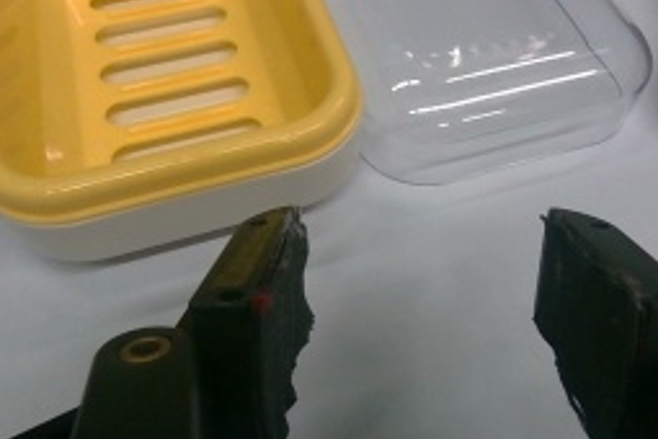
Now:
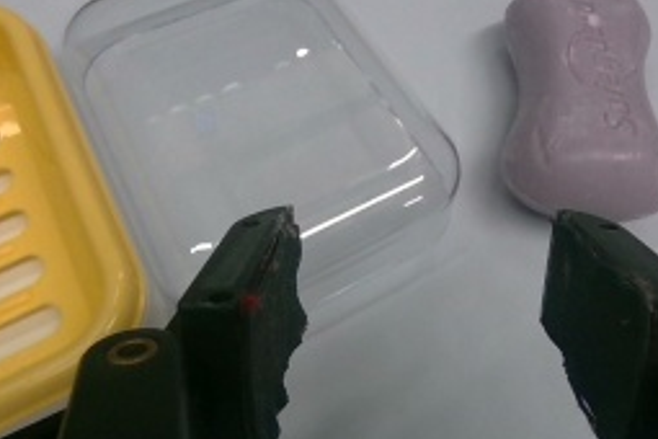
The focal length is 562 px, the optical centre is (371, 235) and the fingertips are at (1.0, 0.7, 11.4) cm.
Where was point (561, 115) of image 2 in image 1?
out of view
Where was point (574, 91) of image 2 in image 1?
out of view
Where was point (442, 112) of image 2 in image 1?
[633, 12]
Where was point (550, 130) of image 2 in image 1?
out of view
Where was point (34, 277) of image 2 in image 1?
[238, 95]
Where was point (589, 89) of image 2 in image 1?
out of view
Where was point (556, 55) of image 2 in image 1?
out of view
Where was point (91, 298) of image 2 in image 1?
[290, 112]
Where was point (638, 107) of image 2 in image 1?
out of view
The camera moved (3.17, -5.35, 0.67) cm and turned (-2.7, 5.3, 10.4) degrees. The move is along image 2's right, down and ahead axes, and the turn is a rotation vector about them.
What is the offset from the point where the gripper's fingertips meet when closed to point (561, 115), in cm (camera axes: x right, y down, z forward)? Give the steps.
Same point in image 1: out of view, so can't triangulate
Depth: about 16.4 cm
Right of the camera = (x - centre x) * depth / focal length = (561 - 371) * 16.4 / 562 = 5.5 cm
Down from the camera = (y - centre y) * depth / focal length = (115 - 235) * 16.4 / 562 = -3.5 cm
From the fingertips = (right, down, depth) - fingertips = (5.5, -3.5, 16.4) - (1.0, 0.7, 11.4) = (4.5, -4.2, 5.0) cm
Would closing now pinch that exact spot? no
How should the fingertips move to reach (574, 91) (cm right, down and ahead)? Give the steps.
Same point in image 1: out of view, so can't triangulate
Depth: about 16.7 cm
Right of the camera = (x - centre x) * depth / focal length = (574 - 371) * 16.7 / 562 = 6.0 cm
Down from the camera = (y - centre y) * depth / focal length = (91 - 235) * 16.7 / 562 = -4.3 cm
From the fingertips = (right, down, depth) - fingertips = (6.0, -4.3, 16.7) - (1.0, 0.7, 11.4) = (5.0, -5.0, 5.3) cm
Would closing now pinch that exact spot? no
